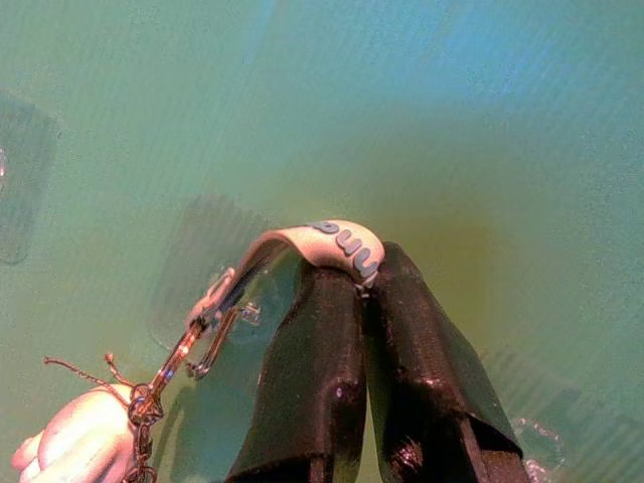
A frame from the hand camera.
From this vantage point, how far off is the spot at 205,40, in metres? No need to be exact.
0.11 metres.
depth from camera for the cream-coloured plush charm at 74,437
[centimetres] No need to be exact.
10 centimetres.
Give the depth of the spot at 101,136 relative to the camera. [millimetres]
119 millimetres.
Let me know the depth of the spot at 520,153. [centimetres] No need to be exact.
9 centimetres.
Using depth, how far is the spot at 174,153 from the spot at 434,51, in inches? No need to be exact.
3 inches.
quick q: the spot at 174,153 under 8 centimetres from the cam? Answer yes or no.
No.
